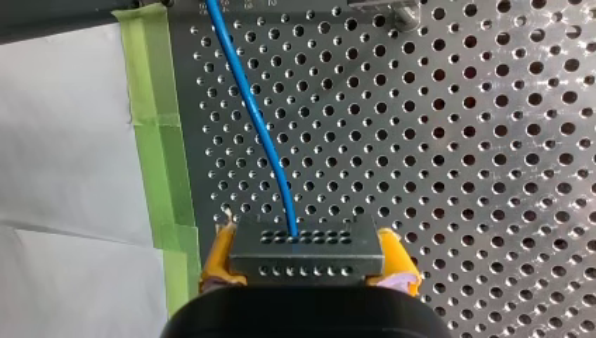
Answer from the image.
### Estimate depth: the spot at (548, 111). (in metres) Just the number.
0.283

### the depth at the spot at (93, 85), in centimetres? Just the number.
39.4

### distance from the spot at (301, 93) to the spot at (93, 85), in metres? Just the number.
0.204

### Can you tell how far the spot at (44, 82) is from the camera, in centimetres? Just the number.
41.3

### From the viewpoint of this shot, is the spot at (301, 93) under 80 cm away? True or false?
True.

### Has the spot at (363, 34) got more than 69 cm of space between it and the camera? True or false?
False.

